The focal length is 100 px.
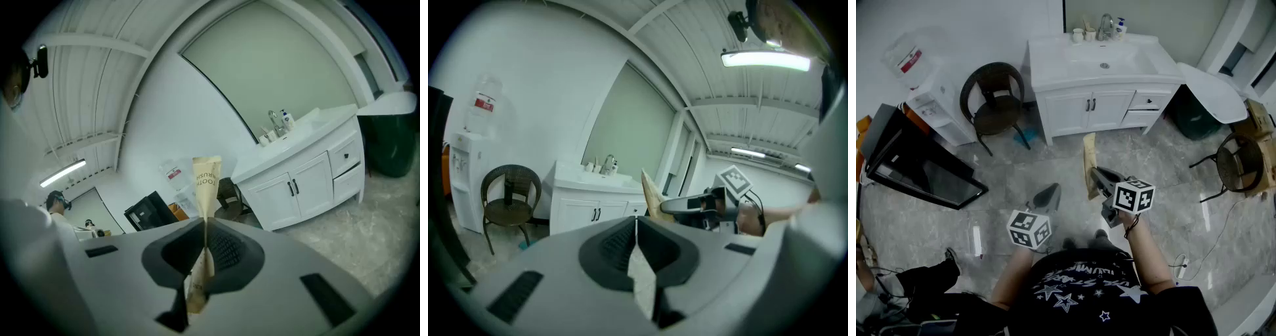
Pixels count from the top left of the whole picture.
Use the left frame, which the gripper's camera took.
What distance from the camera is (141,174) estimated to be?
2.209 metres

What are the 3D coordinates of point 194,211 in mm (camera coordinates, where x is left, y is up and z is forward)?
(211, -614, 1316)

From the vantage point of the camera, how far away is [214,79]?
0.971m

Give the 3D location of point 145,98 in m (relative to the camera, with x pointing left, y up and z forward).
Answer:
(1.073, 1.178, 1.300)

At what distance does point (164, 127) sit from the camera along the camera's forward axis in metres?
1.358

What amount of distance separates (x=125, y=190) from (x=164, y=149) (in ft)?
10.048

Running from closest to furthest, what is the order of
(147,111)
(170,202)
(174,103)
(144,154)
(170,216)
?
(170,216) < (174,103) < (147,111) < (144,154) < (170,202)

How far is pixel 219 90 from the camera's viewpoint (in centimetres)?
101.0

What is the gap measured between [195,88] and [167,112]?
0.524m

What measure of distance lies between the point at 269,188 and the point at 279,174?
0.377ft

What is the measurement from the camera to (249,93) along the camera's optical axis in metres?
0.903

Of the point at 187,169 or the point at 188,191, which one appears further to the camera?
the point at 187,169

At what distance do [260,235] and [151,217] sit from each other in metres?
0.942

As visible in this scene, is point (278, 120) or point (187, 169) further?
point (187, 169)

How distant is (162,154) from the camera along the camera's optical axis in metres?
1.599

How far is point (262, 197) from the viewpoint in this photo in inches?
25.44

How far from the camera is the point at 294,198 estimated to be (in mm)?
550
